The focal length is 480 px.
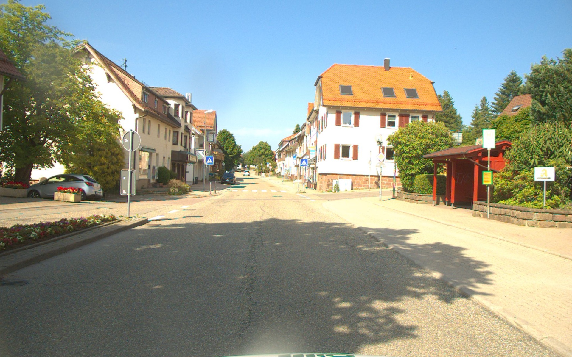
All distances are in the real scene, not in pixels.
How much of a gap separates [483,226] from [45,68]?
75.5 ft

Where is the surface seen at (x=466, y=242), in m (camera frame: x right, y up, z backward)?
(4.20, -1.54, -11.49)

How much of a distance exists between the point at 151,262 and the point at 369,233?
6374 millimetres

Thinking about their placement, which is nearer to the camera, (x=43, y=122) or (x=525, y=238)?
(x=525, y=238)

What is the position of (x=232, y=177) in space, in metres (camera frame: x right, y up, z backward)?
(-8.52, -0.30, -70.93)

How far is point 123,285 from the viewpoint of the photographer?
265 inches

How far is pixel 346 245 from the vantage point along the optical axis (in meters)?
10.7

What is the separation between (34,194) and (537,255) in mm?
24275

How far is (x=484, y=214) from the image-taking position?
1833 centimetres

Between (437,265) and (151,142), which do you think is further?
(151,142)

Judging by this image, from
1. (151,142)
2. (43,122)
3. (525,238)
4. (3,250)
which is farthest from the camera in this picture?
(151,142)

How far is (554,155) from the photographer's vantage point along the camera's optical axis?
16924 millimetres

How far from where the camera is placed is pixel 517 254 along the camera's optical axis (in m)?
10.1

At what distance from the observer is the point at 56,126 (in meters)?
26.3

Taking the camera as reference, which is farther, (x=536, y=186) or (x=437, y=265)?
(x=536, y=186)

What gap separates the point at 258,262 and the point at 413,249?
363 cm

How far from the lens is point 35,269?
7.65 metres

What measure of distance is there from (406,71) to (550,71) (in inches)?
1183

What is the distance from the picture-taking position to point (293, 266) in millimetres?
8227

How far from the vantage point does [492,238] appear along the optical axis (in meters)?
12.3

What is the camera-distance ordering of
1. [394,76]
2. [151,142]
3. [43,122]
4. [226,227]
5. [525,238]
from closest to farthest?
[525,238] → [226,227] → [43,122] → [151,142] → [394,76]

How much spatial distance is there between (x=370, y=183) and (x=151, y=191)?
62.6ft

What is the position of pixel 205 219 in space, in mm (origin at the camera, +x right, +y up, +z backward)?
(-2921, -1442, -16552)
